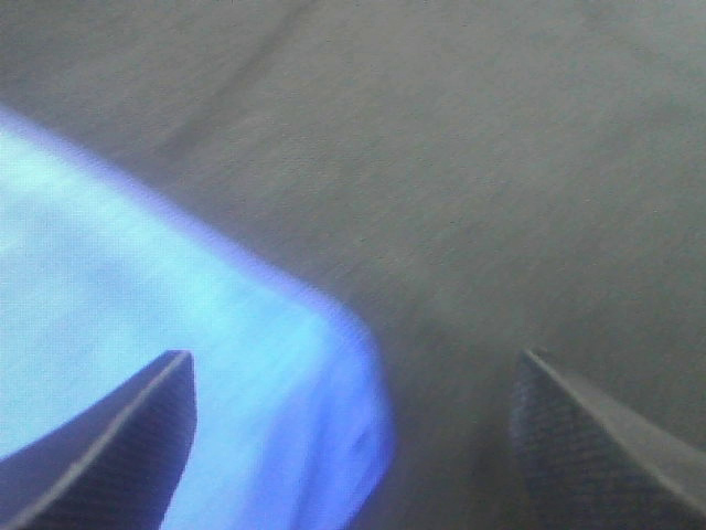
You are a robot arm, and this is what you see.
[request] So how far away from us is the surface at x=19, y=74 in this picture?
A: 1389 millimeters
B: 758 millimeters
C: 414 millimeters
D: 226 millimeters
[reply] D
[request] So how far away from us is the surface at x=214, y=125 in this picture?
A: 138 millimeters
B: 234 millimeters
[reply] B
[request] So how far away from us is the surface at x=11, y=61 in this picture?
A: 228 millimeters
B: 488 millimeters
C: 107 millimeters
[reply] A
